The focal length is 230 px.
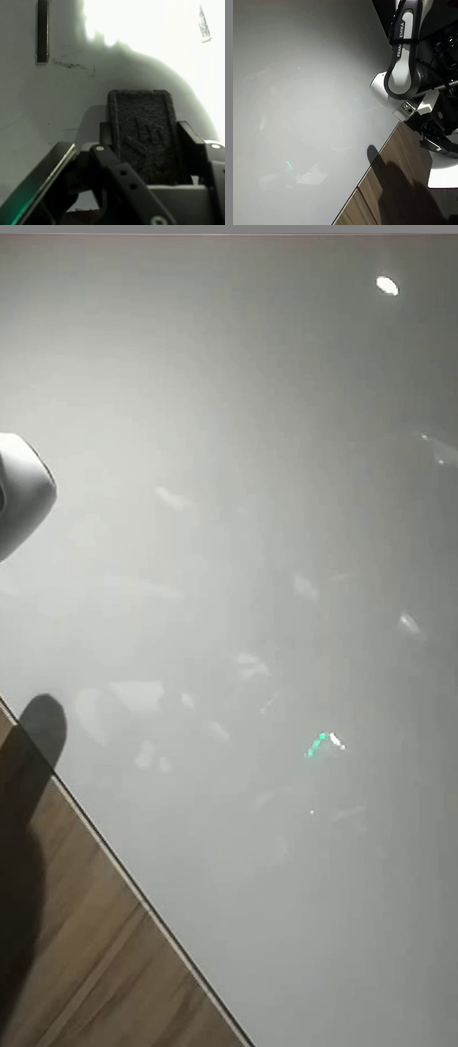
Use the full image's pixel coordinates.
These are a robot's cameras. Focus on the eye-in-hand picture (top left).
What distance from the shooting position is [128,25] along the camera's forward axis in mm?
207

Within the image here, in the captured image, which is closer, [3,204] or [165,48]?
[3,204]

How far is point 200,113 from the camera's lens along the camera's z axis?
19.7 centimetres

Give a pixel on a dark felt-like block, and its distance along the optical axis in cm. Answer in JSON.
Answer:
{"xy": [144, 134], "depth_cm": 15.7}

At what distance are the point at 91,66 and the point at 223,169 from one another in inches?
5.58

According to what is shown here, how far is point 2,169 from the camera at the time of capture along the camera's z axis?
0.204 meters

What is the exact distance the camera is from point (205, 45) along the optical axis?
202mm

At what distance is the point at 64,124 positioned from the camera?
203 millimetres

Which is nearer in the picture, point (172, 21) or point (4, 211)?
point (4, 211)

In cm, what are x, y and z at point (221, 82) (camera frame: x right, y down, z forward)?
(9.3, -2.5, 19.8)

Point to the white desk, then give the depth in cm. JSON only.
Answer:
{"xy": [5, 103], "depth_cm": 20.8}

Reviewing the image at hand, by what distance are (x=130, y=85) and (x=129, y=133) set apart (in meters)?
0.059

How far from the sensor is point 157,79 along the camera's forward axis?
0.661 feet

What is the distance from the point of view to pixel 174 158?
14.9cm

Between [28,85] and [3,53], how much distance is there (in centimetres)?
4.0

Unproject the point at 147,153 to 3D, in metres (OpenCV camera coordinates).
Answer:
(0.022, 0.027, 0.150)

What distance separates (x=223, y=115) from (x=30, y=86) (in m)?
0.170

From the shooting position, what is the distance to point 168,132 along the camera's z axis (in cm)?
15.9

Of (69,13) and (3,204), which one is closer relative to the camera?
(3,204)
